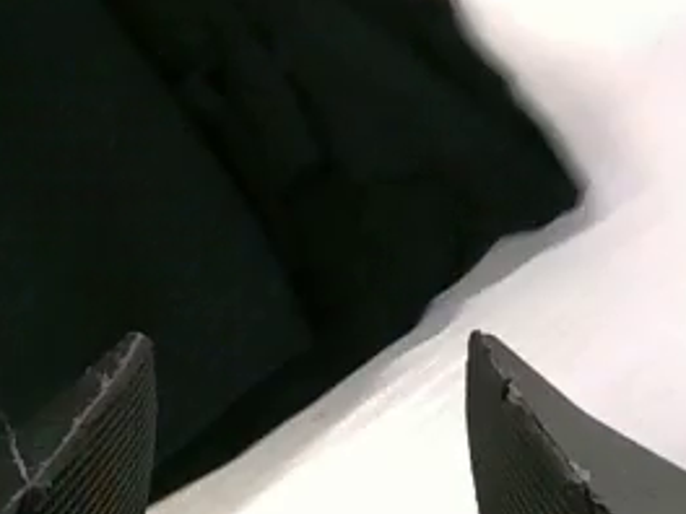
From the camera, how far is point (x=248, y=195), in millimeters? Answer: 278
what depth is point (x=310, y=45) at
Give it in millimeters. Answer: 289
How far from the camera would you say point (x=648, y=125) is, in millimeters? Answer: 283
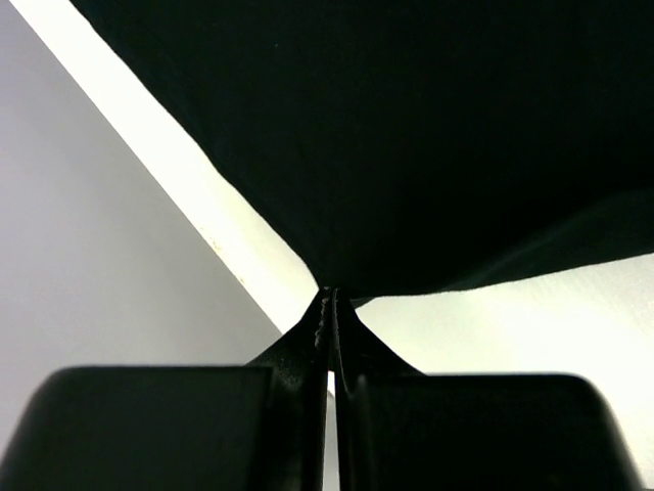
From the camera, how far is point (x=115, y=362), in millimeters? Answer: 270
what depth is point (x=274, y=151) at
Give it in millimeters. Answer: 206
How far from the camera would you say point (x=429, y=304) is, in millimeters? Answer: 201
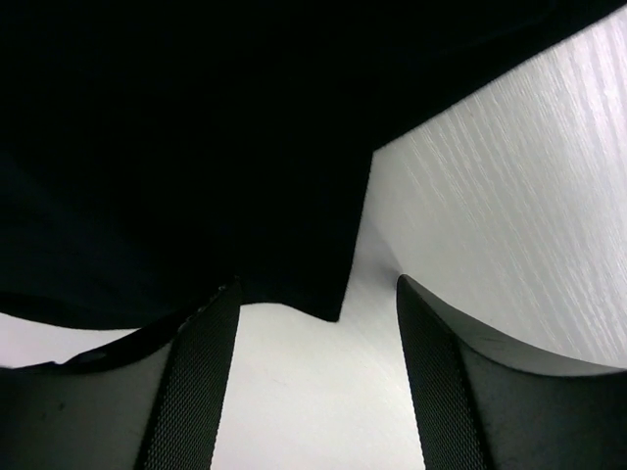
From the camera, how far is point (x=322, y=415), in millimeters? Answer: 204
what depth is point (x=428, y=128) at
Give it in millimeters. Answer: 121
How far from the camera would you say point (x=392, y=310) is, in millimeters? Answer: 161
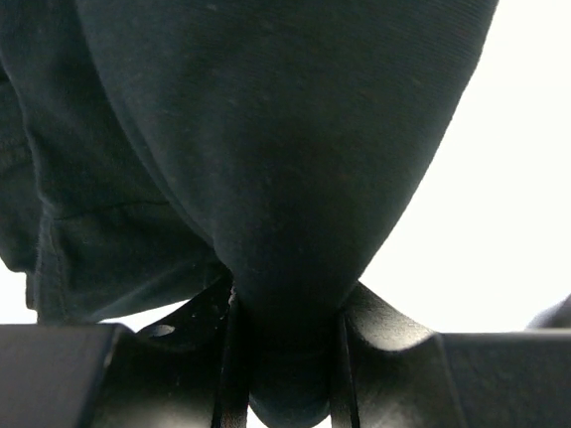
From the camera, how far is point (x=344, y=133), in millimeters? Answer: 78
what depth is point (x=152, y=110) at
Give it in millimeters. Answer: 89
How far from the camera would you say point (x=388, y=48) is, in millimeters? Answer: 72
